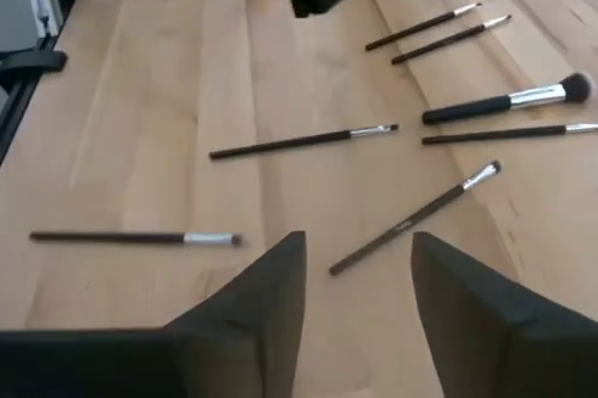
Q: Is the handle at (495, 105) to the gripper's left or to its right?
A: Right
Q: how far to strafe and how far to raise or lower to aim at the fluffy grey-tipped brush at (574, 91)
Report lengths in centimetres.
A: Right 18 cm / up 1 cm
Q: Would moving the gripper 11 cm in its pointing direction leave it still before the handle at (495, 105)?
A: Yes
